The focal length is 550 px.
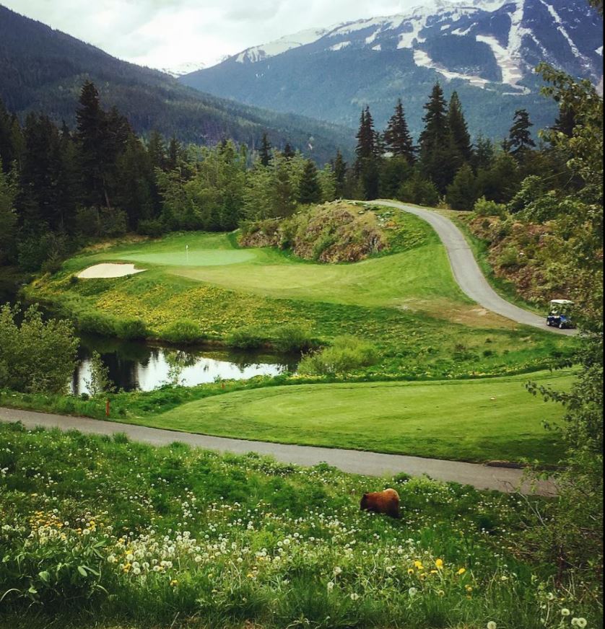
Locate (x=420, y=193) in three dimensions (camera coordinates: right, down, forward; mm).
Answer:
(16665, -17073, 78312)

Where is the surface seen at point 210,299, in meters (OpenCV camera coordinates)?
(-8.52, -1.37, 51.31)

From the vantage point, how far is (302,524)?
1203 centimetres

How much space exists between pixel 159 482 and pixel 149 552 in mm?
6919

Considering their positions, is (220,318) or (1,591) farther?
(220,318)

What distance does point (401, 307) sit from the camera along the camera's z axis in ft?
144

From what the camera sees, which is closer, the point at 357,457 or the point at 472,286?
the point at 357,457

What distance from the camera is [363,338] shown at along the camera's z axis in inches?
1603

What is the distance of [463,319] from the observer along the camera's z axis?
39.5 metres

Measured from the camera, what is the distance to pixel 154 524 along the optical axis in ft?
37.9

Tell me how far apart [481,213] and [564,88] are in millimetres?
51140

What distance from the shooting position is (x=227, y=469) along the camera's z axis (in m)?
16.0

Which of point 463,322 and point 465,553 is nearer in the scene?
point 465,553

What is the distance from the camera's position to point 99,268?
66.2 m

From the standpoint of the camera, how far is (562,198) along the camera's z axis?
1025cm

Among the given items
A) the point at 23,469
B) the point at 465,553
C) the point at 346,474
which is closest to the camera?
the point at 465,553

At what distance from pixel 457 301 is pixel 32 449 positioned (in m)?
34.4

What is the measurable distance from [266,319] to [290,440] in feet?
86.7

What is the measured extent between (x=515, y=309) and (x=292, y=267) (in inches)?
1037

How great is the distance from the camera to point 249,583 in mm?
6320

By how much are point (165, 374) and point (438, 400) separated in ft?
68.9

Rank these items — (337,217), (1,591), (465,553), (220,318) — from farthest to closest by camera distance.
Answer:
(337,217), (220,318), (465,553), (1,591)

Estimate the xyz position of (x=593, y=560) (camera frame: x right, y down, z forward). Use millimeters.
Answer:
(3732, 3149, 7105)
